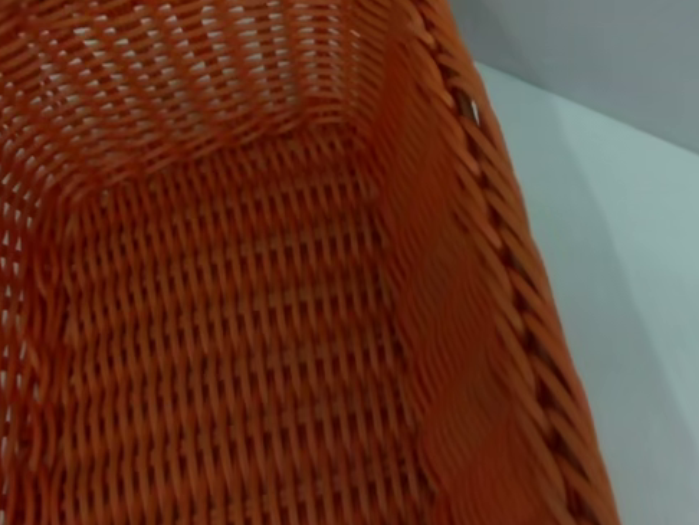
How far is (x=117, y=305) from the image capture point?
352mm

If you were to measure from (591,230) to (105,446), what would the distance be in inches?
7.80

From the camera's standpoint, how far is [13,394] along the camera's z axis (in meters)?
0.330

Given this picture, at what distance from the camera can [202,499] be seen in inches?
11.91

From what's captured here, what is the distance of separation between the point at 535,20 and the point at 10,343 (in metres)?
0.235

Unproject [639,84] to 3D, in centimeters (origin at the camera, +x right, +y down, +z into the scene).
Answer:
(10.7, -6.6, 32.1)

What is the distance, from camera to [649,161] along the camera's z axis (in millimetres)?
342

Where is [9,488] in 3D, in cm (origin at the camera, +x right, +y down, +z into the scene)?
(-12.0, 7.9, 31.4)

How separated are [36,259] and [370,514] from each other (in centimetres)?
17.4

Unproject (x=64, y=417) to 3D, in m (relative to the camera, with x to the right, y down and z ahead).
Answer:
(-0.107, 0.058, 0.332)

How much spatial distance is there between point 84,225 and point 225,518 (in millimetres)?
144

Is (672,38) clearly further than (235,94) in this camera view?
No

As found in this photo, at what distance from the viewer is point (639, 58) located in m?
0.308

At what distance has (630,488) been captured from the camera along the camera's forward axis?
285 millimetres

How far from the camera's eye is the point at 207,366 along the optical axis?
1.089 ft

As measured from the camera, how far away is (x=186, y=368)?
0.330m

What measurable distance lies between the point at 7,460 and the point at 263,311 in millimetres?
105

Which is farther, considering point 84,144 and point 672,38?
point 84,144

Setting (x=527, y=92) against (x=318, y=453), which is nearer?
(x=318, y=453)

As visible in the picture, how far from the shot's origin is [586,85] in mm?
343

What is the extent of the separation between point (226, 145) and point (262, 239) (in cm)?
4.9
